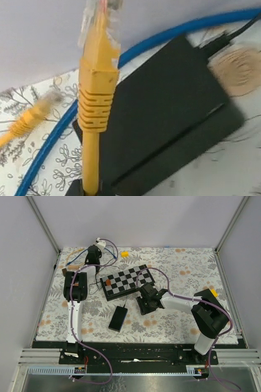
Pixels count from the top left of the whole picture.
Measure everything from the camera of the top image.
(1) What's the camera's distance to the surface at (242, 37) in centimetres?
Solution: approx. 19.2 centimeters
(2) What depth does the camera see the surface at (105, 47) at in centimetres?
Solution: approx. 10.4 centimeters
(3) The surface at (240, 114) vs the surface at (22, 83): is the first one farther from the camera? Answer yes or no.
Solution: no
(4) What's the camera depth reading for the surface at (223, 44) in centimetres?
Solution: approx. 19.2 centimeters
